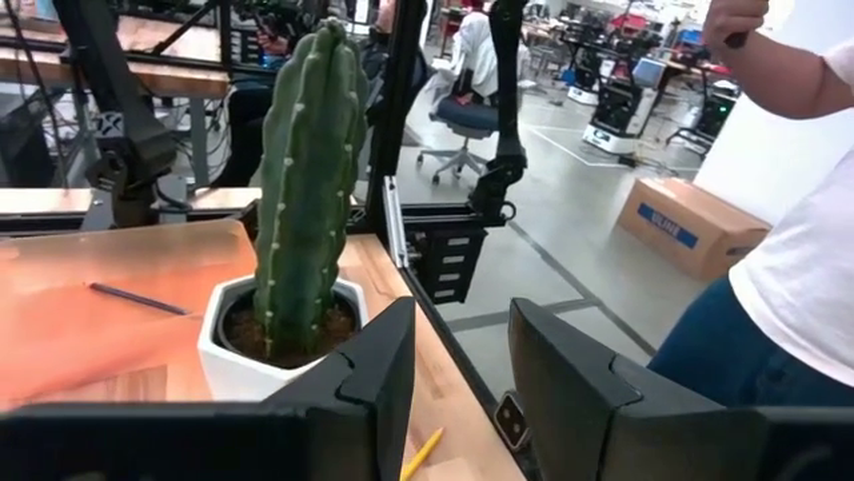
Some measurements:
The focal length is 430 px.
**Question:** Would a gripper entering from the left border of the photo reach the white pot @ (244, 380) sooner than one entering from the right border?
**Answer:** yes

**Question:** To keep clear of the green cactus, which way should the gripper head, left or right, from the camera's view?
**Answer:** right

